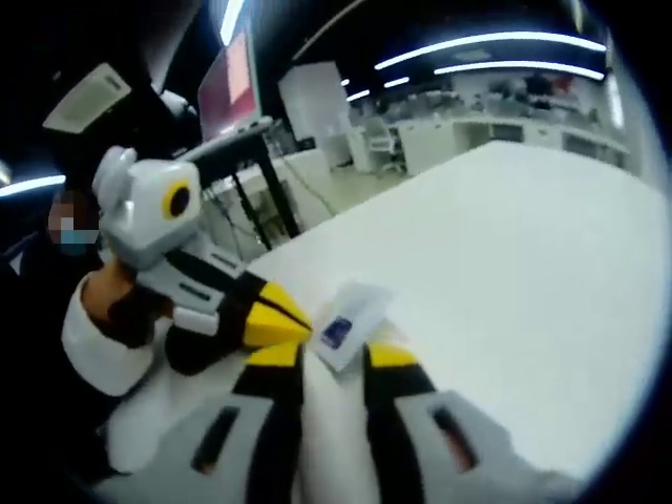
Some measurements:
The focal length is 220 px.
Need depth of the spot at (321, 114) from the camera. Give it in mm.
3729 millimetres
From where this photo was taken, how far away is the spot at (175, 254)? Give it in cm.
14.2 centimetres
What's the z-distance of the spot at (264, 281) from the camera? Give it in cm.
17.3 centimetres
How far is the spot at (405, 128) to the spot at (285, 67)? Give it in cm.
317.4 centimetres
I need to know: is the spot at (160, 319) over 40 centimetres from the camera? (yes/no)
no
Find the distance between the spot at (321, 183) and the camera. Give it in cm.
178.8 centimetres
